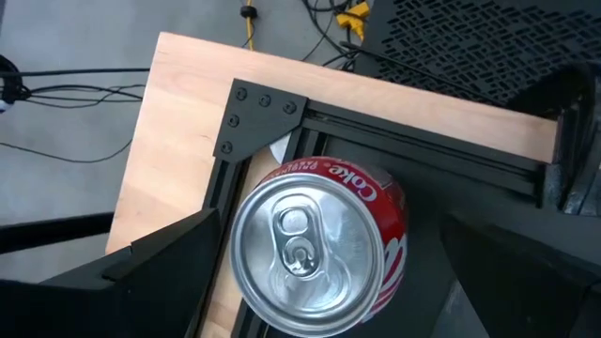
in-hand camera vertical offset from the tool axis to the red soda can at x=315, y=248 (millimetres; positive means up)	-2
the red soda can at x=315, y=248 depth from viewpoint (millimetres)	99
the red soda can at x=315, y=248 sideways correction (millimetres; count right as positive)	-6
